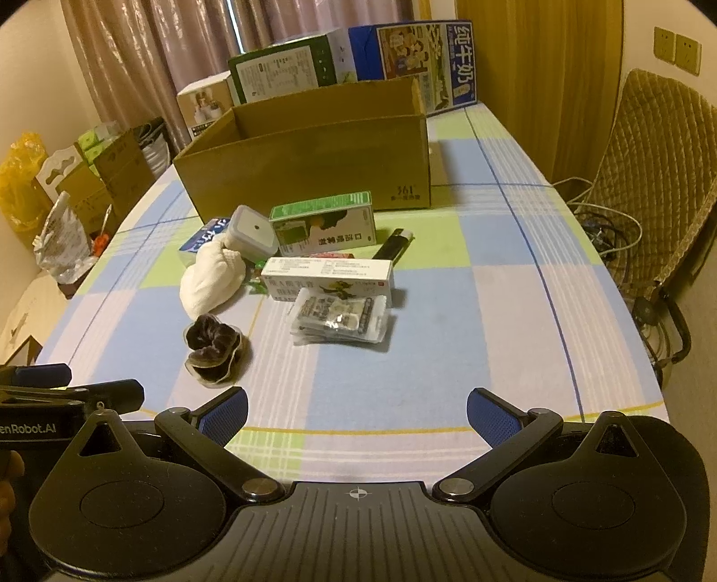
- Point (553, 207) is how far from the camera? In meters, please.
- 0.389m
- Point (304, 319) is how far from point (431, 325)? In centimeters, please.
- 11.4cm
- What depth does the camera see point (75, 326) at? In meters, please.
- 0.385m
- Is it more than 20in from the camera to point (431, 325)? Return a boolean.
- False
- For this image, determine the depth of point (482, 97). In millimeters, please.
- 705mm
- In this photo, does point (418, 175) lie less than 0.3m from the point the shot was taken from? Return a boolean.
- False
